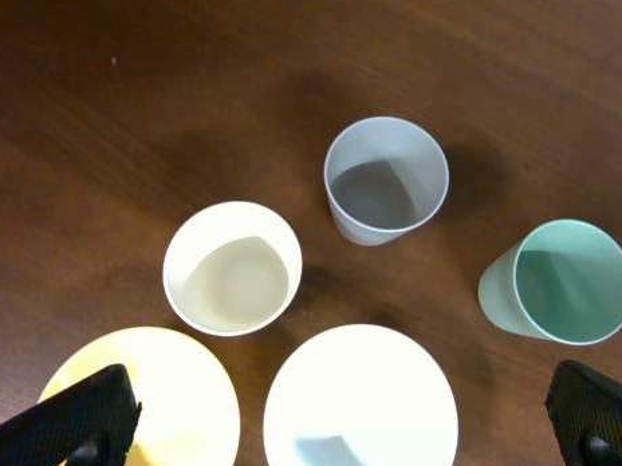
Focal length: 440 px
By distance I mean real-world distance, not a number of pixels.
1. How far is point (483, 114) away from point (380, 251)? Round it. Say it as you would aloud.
six inches
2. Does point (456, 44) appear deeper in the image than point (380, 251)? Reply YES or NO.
YES
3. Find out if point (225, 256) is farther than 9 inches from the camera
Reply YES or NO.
YES
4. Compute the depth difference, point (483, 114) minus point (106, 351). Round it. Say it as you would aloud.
four inches
